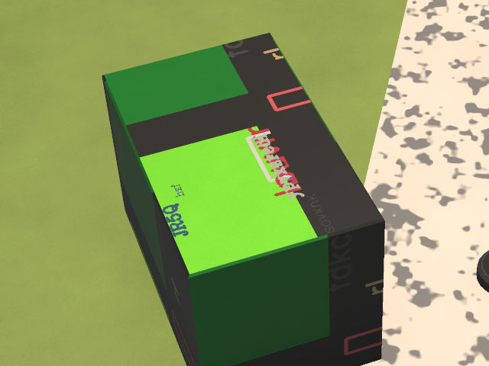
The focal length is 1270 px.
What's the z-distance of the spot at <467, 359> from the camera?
Seen from the camera, the spot at <467, 359> lies at a depth of 48.4 centimetres.
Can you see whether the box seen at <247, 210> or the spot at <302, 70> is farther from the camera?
As for the box seen at <247, 210> and the spot at <302, 70>, the farther away is the spot at <302, 70>.
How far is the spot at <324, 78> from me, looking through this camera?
Along the camera's viewing axis, the spot at <324, 78> is 61.2 centimetres out.
